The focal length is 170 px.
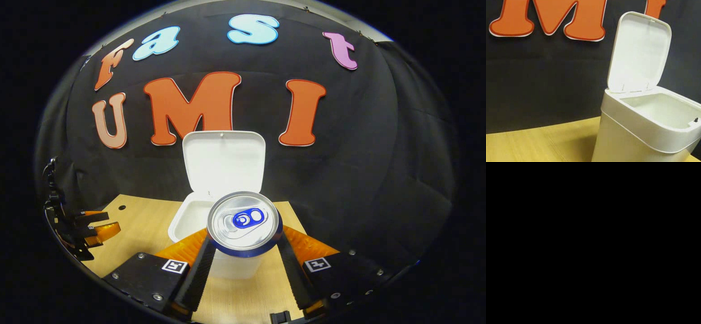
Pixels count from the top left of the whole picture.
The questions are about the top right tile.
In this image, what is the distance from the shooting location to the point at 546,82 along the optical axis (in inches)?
19.24

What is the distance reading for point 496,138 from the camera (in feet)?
1.452

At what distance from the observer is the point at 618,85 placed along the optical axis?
1.133ft

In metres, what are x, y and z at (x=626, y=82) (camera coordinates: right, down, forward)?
(0.071, 0.002, 0.358)

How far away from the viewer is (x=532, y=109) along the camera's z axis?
1.638 ft

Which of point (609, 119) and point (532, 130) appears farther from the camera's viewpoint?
point (532, 130)

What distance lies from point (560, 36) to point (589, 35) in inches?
3.71

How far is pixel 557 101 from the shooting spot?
54.3 centimetres

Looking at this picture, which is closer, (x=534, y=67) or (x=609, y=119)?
(x=609, y=119)

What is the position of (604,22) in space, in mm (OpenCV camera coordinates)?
(42, -205, 507)

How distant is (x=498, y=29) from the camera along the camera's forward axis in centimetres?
34.4

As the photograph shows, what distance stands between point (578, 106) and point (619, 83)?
0.977 ft

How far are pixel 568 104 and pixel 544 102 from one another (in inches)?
3.58

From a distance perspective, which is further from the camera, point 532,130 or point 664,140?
point 532,130

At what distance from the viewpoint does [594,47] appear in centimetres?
52.9

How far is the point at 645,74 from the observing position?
1.288 feet

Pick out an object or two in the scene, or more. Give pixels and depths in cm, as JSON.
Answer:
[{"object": "table", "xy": [537, 149], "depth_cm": 45.4}]

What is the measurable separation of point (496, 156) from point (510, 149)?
0.055 metres
